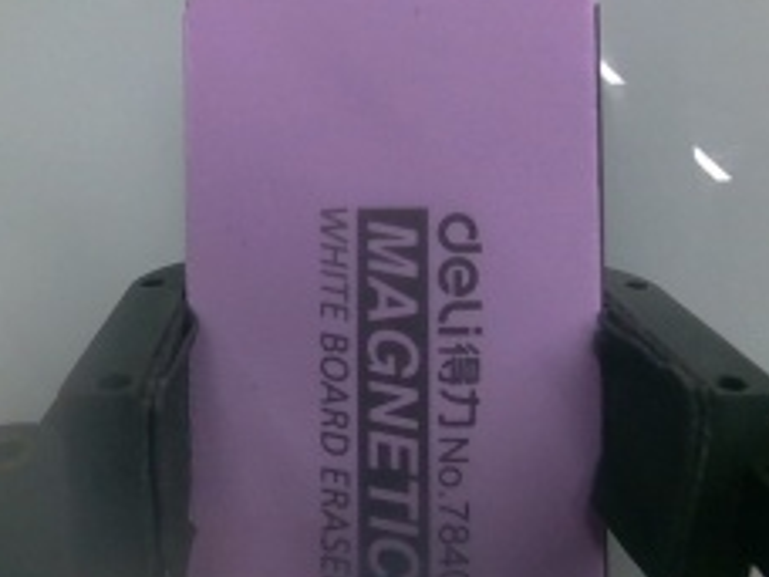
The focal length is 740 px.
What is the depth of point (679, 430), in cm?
7.1
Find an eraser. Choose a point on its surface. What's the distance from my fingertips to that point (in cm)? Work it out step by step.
Where the fingertips would meet: pixel (377, 315), depth ~ 11.2 cm
Eraser: pixel (392, 62), depth ~ 8.5 cm
Forward = object depth - fingertip depth = 8.5 - 11.2 = -2.7 cm
Right of the fingertips ~ 0.0 cm
Down from the fingertips ~ -3.1 cm
Total distance = sqrt(forward**2 + right**2 + down**2) = sqrt((-2.7)**2 + 0.0**2 + (-3.1)**2) = 4.1 cm
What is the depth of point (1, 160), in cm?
15.9
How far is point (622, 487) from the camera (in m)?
0.080
